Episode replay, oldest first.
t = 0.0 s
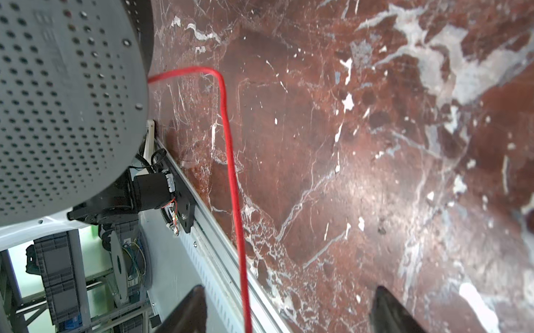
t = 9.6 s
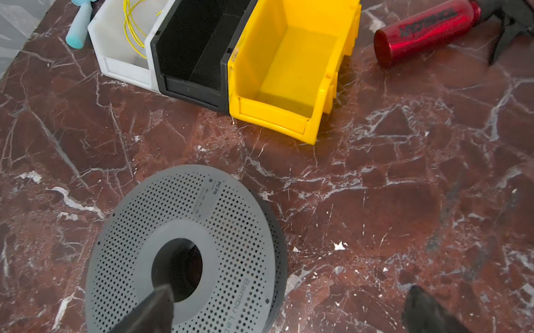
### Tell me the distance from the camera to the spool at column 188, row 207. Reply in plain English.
The distance from the camera to the spool at column 188, row 207 is 0.268 m.

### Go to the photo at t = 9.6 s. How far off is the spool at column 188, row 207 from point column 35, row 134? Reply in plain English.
Measured in 3D, the distance from point column 35, row 134 to the spool at column 188, row 207 is 0.380 m.

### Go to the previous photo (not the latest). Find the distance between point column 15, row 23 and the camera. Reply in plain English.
The camera is separated from point column 15, row 23 by 0.090 m.

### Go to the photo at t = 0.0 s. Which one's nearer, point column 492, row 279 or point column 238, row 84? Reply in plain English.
Point column 492, row 279 and point column 238, row 84 differ in depth, and the closer of them is point column 492, row 279.

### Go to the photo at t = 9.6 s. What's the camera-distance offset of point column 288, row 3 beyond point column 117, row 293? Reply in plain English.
Point column 288, row 3 sits deeper in the scene than point column 117, row 293, by 0.072 m.

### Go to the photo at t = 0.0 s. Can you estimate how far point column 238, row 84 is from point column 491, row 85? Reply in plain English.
Straight-line distance, point column 491, row 85 to point column 238, row 84: 0.233 m.

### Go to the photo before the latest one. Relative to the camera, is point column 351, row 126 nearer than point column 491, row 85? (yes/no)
no

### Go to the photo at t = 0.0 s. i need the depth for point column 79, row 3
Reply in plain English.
The estimated depth of point column 79, row 3 from the camera is 0.091 m.

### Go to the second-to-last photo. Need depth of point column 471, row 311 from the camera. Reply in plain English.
The depth of point column 471, row 311 is 0.126 m.

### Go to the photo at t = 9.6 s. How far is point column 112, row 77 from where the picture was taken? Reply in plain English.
Point column 112, row 77 sits 0.410 m from the camera.

